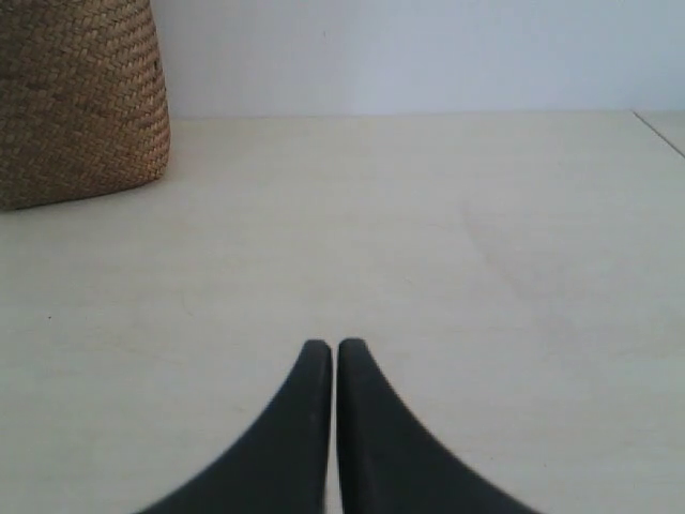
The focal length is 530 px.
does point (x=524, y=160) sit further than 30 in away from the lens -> No
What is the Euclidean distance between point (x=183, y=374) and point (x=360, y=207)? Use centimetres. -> My estimate is 22.8 cm.
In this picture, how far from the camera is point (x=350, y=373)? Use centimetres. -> Looks like 9.8 cm.
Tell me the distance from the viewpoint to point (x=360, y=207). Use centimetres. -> Roughly 49.4 cm from the viewpoint.
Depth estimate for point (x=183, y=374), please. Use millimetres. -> About 334 mm.
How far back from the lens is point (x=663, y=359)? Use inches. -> It's about 13.3 in away.
